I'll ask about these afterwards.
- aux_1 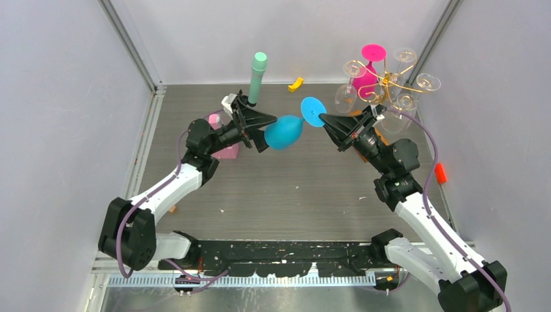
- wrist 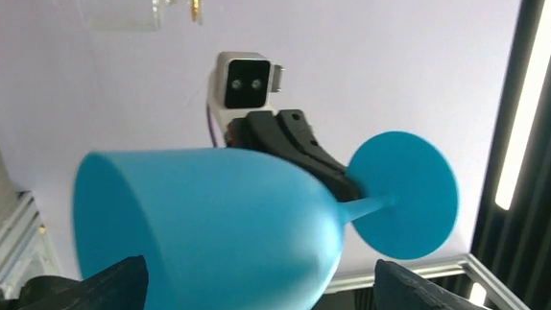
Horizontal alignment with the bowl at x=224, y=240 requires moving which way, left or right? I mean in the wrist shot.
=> left
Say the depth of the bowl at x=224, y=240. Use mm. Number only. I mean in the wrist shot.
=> 132
